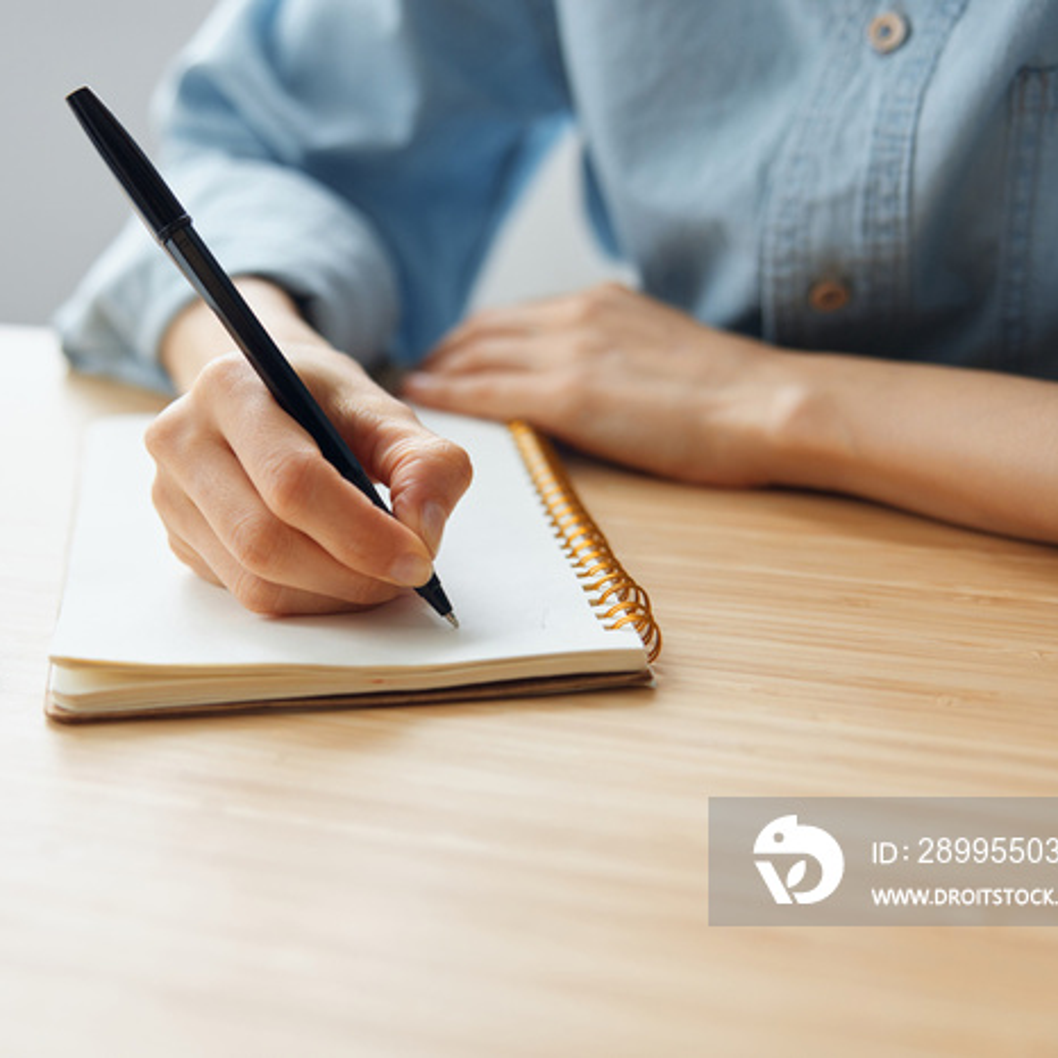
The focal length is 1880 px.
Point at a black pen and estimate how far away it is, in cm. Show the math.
Location: (223, 298)
Endpoints: (73, 94), (459, 625)
Apparent size = √((459 - 73)² + (625 - 94)²) = 656 px
True size ≈ 15.7 cm
Distance = focal length × true size / apparent size = 1880 × 15.7 / 656 = 45.0 cm
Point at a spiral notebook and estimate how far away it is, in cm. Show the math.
Location: (348, 659)
Endpoints: (57, 618), (639, 591)
Apparent size = √((639 - 57)² + (618 - 591)²) = 583 px
True size ≈ 13.7 cm
Distance = focal length × true size / apparent size = 1880 × 13.7 / 583 = 44.2 cm
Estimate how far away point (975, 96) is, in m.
0.546
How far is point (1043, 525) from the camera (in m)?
0.507
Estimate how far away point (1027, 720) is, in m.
0.420
